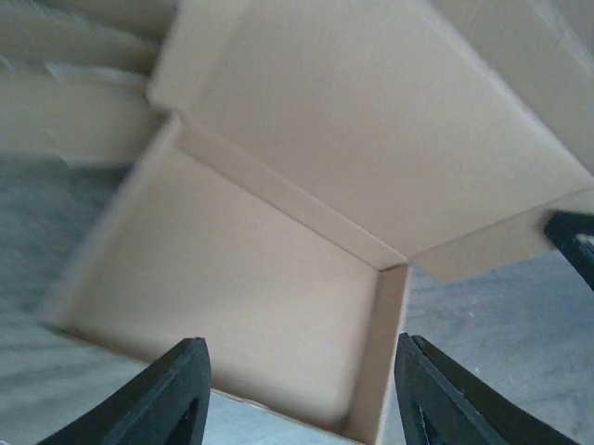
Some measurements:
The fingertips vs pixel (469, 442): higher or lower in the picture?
higher
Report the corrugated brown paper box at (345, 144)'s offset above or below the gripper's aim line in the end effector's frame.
up by 28 millimetres
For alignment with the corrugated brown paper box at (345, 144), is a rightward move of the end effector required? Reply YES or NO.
YES
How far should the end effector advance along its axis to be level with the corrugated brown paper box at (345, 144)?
about 130 millimetres
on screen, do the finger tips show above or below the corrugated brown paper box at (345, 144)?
below
